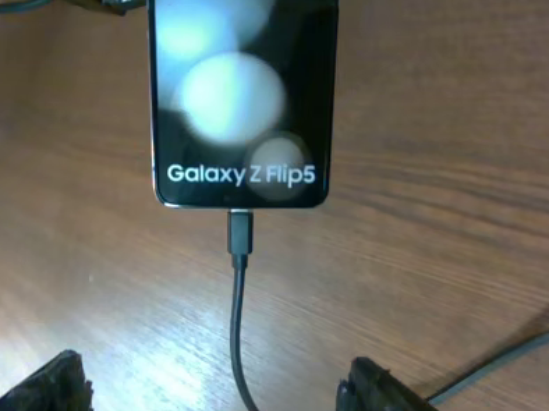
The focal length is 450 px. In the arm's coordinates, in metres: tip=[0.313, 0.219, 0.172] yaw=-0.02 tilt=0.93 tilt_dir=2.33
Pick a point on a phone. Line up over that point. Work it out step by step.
Phone: pixel (243, 24)
Going straight down, the gripper lands at: (472, 329)
Gap right in the image ~ -0.029 m
Gap up in the image ~ 0.114 m
Image right, in the arm's axes = (cos(yaw), sin(yaw)) = (cos(-0.02), sin(-0.02)) = (1.000, -0.020)
Image up, in the arm's axes = (-sin(yaw), cos(yaw)) = (0.020, 1.000)
Move = gap right * image right + gap up * image up = -0.029 * (1.000, -0.020) + 0.114 * (0.020, 1.000) = (-0.027, 0.115) m
New position = tip + move = (0.313, 0.219) + (-0.027, 0.115) = (0.286, 0.334) m
Length of the move = sqrt((-0.027)**2 + 0.115**2) = 0.118 m
Lined up before the move (within 0.02 m)? 0.118 >= 0.02, so no
